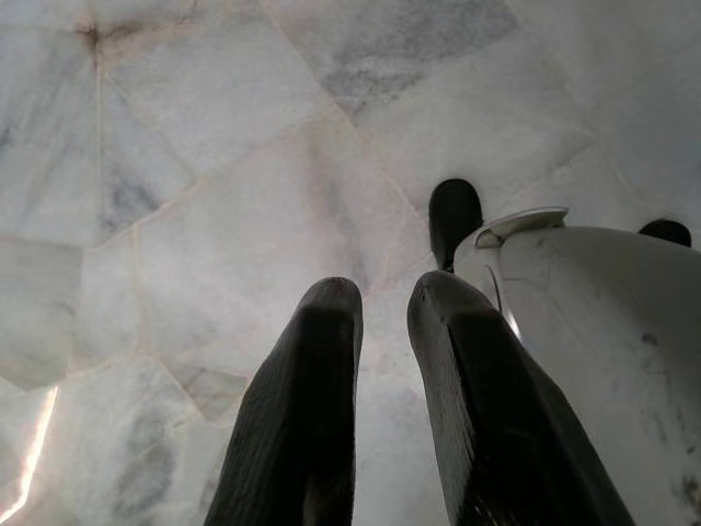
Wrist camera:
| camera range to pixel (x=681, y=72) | 59 centimetres |
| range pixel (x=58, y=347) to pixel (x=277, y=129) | 52 centimetres |
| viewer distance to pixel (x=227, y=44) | 64 centimetres |
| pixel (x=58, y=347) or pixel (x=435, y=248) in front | Pixel (x=435, y=248) |
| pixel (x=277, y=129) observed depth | 65 centimetres |
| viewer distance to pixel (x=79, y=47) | 67 centimetres |
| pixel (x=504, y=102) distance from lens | 62 centimetres |
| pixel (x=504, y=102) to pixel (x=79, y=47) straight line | 63 centimetres |
